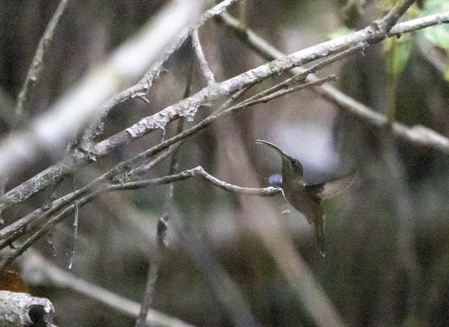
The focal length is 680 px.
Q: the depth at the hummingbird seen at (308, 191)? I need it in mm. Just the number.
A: 595
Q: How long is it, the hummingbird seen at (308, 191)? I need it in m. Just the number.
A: 0.115
